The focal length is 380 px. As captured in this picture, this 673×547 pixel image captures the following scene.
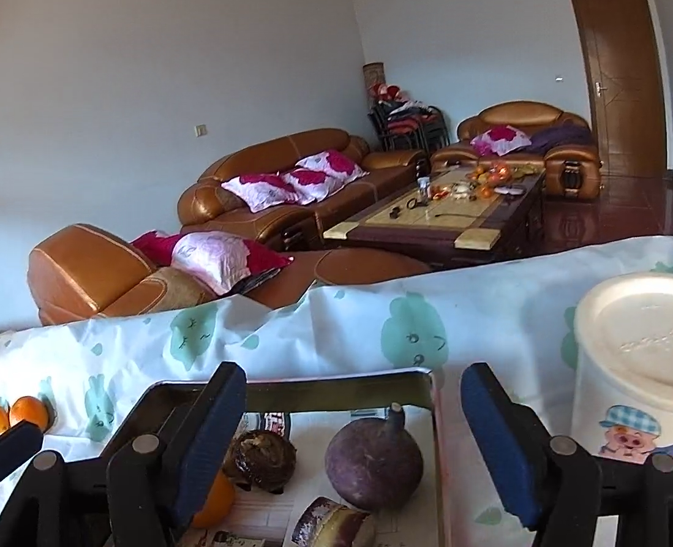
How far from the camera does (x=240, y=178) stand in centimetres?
251.5

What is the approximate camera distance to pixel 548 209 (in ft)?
8.905

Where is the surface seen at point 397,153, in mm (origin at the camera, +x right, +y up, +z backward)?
(589, 1177, -3531)

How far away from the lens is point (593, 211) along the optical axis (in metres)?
2.500

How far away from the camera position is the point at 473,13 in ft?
10.684

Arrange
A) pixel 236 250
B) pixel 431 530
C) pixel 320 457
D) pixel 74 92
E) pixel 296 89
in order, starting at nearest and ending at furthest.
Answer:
pixel 431 530 → pixel 320 457 → pixel 236 250 → pixel 74 92 → pixel 296 89

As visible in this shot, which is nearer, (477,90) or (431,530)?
(431,530)

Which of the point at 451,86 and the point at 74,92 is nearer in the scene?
the point at 74,92

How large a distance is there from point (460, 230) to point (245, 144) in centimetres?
226.0

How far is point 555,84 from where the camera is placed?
3.141 m

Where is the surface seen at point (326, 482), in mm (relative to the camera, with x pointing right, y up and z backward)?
(-7, -124, -198)

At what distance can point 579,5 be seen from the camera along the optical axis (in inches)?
101.09

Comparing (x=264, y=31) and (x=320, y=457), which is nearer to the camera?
(x=320, y=457)

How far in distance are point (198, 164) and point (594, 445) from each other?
299.4cm

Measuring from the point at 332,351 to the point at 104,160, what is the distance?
2.571m

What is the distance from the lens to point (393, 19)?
3.763m

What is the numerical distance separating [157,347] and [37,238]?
7.613 ft

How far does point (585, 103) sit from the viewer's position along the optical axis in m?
3.043

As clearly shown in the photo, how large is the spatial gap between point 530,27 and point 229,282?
3985 mm

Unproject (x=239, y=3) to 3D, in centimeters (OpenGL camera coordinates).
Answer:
(-92.3, 247.9, -274.2)

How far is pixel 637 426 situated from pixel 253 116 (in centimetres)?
340.4

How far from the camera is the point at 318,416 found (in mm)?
240

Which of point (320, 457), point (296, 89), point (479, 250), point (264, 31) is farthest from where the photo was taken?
point (296, 89)
